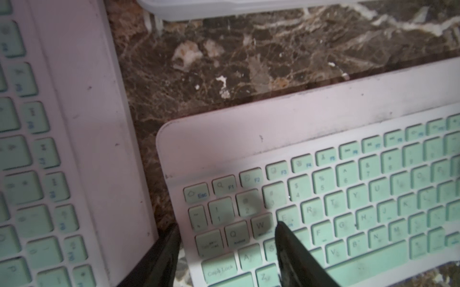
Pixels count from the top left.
**Measure how far the lengthwise mint keypad at (365, 197) is from the gripper's fingertips. A rough figure will do. Write numbers in words.**
ten centimetres

